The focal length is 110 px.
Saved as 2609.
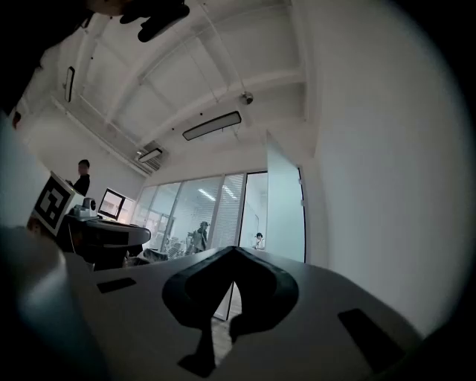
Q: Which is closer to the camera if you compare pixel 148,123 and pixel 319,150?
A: pixel 319,150
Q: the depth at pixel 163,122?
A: 7.7 ft
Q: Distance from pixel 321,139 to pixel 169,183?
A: 11.0 ft
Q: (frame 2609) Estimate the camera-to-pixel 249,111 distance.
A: 7.1 ft
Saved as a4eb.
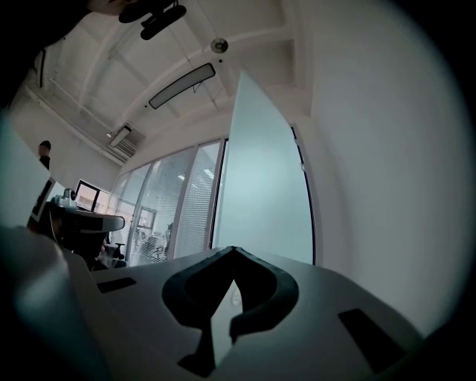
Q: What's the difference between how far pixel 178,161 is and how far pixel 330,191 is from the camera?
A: 2.7 ft
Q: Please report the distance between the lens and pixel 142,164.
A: 6.8 ft
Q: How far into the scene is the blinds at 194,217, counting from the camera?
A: 3.6 ft
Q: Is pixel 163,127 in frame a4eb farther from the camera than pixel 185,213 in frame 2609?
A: yes
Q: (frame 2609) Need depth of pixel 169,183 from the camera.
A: 9.1 ft
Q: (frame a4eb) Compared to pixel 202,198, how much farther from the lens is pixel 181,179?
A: 0.8 ft
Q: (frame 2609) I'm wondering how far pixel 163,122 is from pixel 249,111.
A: 7.1 ft
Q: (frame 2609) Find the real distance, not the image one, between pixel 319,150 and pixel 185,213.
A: 8.1 ft
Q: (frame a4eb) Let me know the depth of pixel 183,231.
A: 3.6 ft
